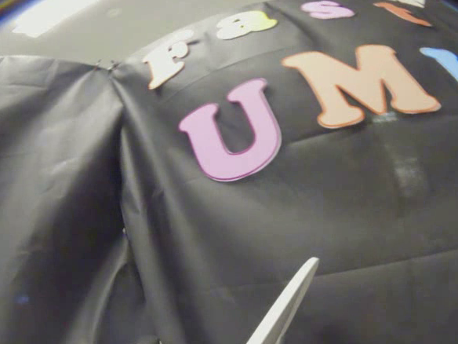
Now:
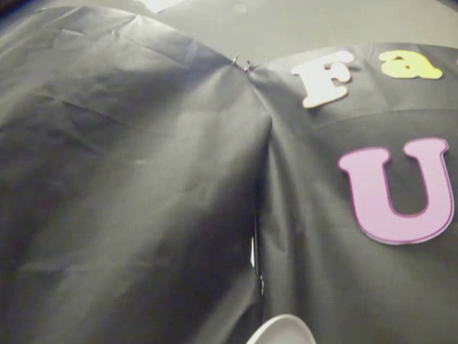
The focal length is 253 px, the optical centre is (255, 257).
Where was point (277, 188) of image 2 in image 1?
[129, 164]
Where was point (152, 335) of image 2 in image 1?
[43, 305]
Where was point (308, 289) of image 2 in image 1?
[173, 239]
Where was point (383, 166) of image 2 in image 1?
[213, 117]
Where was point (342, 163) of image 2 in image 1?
[182, 126]
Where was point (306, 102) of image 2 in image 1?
[151, 84]
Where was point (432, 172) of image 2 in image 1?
[254, 108]
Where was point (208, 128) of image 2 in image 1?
[65, 134]
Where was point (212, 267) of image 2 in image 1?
[79, 243]
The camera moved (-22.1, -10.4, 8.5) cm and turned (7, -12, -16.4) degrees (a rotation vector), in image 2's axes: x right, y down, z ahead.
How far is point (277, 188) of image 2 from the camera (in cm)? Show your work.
Match in image 1: (129, 164)
Lens distortion: too large to triangulate
Depth ~ 72.6 cm
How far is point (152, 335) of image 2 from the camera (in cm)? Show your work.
Match in image 1: (43, 305)
Lens distortion: too large to triangulate
Depth ~ 39.5 cm
